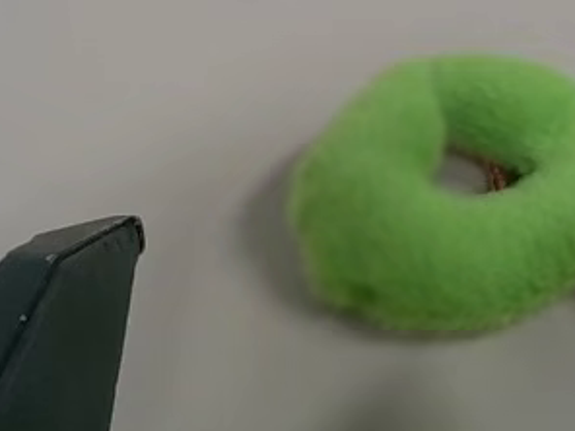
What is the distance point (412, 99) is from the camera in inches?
5.64

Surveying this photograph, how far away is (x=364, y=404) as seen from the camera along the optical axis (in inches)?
5.17

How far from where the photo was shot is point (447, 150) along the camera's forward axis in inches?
5.91

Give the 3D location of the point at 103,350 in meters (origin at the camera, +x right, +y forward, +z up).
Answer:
(-0.020, 0.087, -0.015)

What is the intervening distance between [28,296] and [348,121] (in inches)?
3.26

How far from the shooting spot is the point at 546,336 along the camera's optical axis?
13.6 centimetres

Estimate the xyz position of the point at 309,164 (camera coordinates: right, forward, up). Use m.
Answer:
(0.004, 0.142, 0.010)

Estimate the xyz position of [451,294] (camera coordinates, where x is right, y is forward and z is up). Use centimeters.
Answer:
(2.7, 12.6, -1.3)

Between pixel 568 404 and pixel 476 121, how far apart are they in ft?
0.177

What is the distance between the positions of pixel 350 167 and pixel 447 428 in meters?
0.047

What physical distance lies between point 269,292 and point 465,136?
4.8cm

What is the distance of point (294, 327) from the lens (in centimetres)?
14.1

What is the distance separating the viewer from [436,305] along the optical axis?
12.8cm

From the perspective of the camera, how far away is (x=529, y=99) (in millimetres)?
142

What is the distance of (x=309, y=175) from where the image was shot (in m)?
0.140

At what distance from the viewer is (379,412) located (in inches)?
5.14
